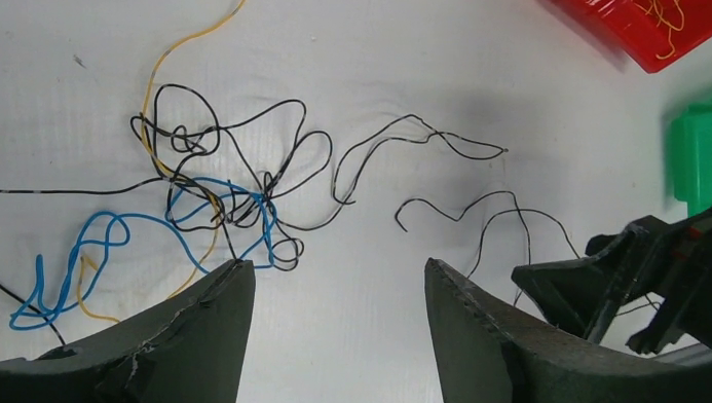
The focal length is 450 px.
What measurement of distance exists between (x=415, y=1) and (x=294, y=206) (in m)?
0.165

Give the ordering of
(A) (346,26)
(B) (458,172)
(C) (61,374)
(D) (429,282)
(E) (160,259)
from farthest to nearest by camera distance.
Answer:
(B) (458,172)
(A) (346,26)
(E) (160,259)
(D) (429,282)
(C) (61,374)

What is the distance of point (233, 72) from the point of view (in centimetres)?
25.8

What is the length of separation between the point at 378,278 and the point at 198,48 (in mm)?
195

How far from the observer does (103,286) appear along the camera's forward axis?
237 millimetres

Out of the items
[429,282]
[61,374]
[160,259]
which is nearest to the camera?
[61,374]

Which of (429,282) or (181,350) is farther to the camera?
(429,282)

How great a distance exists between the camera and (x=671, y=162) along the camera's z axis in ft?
1.708

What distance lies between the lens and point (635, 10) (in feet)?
1.226

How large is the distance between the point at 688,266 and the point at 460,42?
208 mm

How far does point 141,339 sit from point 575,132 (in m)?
0.433

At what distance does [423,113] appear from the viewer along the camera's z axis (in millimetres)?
331

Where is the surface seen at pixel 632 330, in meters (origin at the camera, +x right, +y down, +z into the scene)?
(0.315, 0.147, 0.510)

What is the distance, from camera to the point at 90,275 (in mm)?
233

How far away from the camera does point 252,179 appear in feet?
0.893

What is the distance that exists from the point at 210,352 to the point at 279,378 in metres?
0.221

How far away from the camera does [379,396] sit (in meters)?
0.348

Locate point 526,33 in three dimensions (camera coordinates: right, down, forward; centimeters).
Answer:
(14.0, -13.8, 37.3)

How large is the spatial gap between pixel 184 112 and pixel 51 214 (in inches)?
3.37

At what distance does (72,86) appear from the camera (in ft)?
0.715

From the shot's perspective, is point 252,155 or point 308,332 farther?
point 308,332

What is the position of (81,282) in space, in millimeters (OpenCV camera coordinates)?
(-147, 43, 231)

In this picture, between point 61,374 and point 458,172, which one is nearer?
point 61,374
